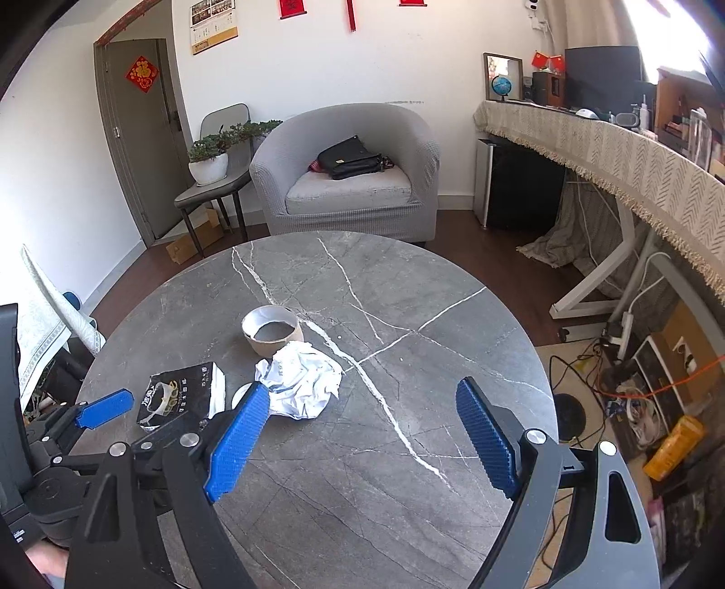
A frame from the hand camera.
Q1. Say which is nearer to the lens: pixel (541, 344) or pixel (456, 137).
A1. Between pixel (541, 344) and pixel (456, 137), the lens is nearest to pixel (541, 344).

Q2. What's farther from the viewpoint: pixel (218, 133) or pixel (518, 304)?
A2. Of the two, pixel (218, 133) and pixel (518, 304), the farther is pixel (218, 133).

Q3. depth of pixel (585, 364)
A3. In this image, the depth of pixel (585, 364) is roughly 692 mm.

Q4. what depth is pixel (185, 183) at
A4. Pixel (185, 183) has a depth from the camera of 2162 mm.

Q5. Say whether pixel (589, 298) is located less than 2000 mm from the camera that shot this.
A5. yep

